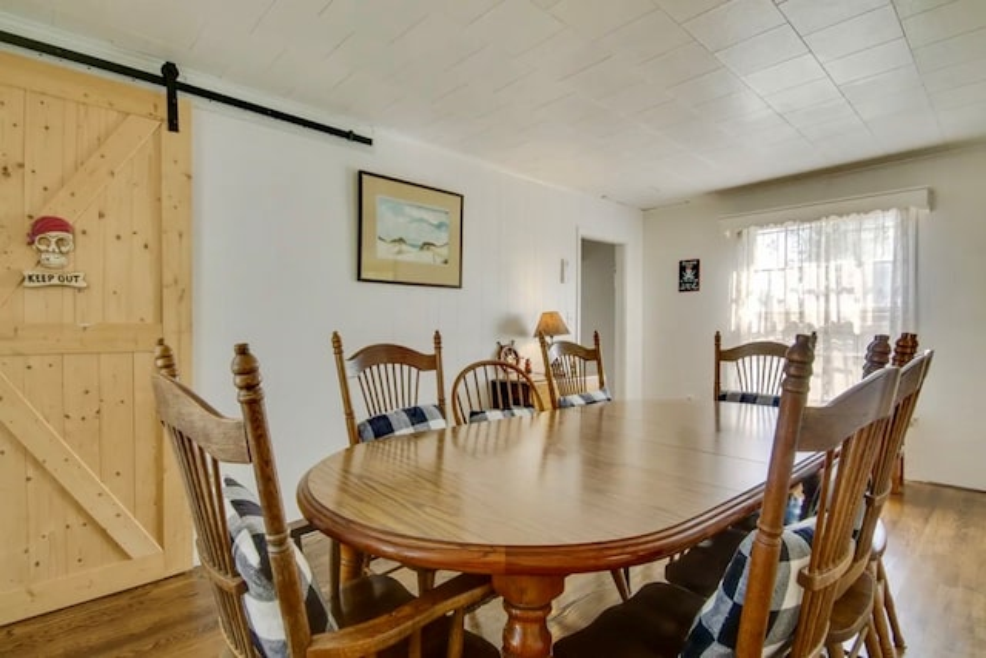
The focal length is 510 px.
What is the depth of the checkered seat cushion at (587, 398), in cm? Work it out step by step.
Endpoints: (558, 403), (610, 394)
True size ≈ 25.6 cm
Size in the image = √((610 − 558)² + (403 − 394)²) = 53 px
Depth = focal length × true size / size in the image = 510 × 25.6 / 53 = 246.3 cm
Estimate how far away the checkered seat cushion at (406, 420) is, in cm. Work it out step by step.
Endpoints: (357, 430), (443, 414)
True size ≈ 31.2 cm
Size in the image = √((443 − 357)² + (430 − 414)²) = 87 px
Depth = focal length × true size / size in the image = 510 × 31.2 / 87 = 182.9 cm
